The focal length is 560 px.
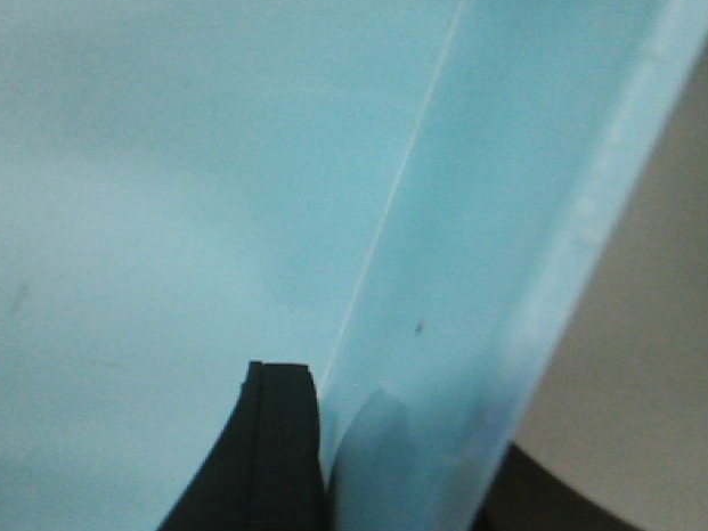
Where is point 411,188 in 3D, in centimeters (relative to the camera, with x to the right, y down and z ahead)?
(1.4, -1.9, 13.8)

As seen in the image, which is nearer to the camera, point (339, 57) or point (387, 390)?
point (387, 390)

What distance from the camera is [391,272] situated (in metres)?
0.131

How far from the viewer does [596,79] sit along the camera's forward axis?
6.8 centimetres

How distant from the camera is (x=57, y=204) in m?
0.159

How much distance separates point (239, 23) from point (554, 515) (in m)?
0.165

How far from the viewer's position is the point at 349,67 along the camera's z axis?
0.177 meters

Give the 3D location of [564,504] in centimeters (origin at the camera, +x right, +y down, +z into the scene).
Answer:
(2.7, 3.0, 7.4)

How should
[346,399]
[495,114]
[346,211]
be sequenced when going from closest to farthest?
1. [495,114]
2. [346,399]
3. [346,211]

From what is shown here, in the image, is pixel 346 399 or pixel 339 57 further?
pixel 339 57

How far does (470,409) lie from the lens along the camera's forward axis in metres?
0.069

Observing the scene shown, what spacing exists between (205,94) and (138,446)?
0.370 feet

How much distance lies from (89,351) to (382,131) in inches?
4.14

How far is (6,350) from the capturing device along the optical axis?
158 mm

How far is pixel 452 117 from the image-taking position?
0.402 feet

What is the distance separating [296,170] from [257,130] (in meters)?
0.020

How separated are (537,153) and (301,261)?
0.103m

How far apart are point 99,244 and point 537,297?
0.136m

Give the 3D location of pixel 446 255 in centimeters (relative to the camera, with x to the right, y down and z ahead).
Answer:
(1.6, -0.2, 9.9)

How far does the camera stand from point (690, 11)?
0.063 metres

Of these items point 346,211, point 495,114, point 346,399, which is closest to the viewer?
point 495,114

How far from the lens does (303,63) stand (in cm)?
18.6
